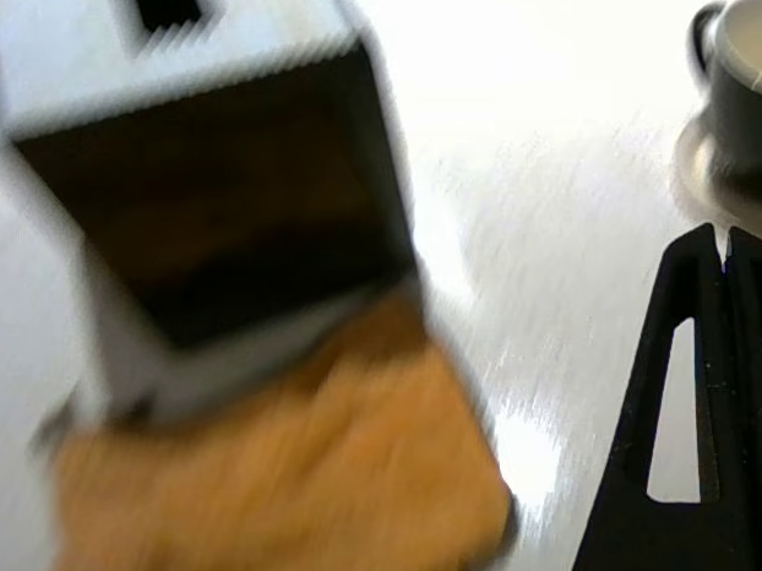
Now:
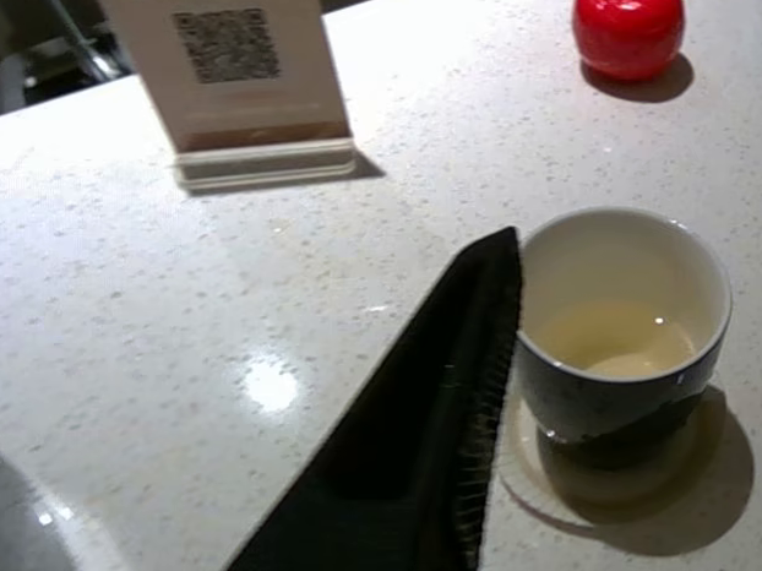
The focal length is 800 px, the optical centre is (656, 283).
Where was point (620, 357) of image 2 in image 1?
out of view
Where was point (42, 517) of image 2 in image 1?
hidden
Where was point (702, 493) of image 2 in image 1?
out of view
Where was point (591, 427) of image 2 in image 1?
[759, 139]
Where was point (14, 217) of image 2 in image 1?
out of view
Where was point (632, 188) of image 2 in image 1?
out of view
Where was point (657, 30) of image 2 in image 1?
out of view
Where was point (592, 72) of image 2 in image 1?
out of view
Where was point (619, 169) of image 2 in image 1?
out of view
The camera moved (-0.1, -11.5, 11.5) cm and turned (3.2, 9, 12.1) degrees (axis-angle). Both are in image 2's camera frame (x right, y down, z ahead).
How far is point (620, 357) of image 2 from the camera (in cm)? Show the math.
In image 1: out of view, so can't triangulate
Depth by eye ≈ 38.8 cm
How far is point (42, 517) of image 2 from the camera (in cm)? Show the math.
In image 1: hidden, so can't triangulate
Depth by eye ≈ 31.1 cm
